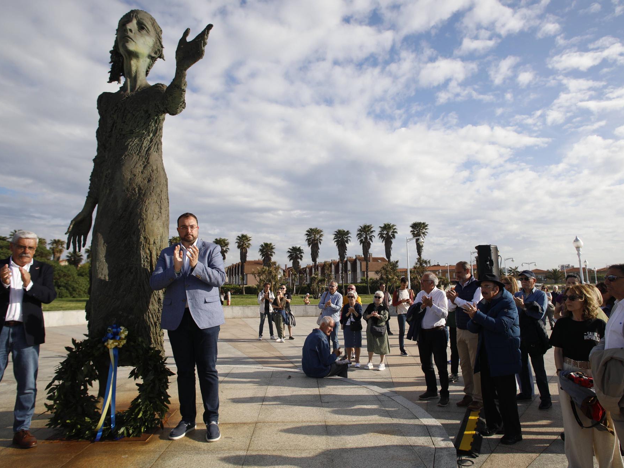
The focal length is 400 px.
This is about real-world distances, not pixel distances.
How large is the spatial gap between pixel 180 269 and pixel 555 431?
4206 mm

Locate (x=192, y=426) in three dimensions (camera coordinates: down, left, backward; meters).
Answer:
(1.76, 1.09, -3.65)

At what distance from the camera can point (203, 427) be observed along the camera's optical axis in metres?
3.75

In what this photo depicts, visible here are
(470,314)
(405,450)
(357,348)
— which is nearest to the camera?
(405,450)

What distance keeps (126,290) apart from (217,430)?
1.57m

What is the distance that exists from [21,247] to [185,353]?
1.73 m

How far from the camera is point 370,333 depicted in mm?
7849

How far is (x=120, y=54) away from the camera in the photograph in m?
4.88

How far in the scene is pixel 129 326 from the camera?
383 cm

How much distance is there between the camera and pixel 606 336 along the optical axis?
10.00ft

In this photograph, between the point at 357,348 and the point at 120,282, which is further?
the point at 357,348

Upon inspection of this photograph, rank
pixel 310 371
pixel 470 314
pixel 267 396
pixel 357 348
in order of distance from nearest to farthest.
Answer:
pixel 470 314
pixel 267 396
pixel 310 371
pixel 357 348

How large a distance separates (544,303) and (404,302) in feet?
14.9

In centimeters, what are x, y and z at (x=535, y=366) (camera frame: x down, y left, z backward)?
(172, -291, -517)

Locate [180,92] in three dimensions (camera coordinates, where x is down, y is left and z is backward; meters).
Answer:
(-1.42, 1.33, -4.04)

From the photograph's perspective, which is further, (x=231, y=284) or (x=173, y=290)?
(x=231, y=284)

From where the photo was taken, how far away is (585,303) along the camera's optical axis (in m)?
3.66

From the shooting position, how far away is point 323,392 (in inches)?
206

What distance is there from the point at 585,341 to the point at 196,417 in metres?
3.69

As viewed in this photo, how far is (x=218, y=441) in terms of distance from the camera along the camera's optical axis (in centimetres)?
347

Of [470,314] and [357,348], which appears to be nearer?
[470,314]

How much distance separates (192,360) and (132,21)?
3.79 meters

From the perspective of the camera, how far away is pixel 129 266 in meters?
3.92
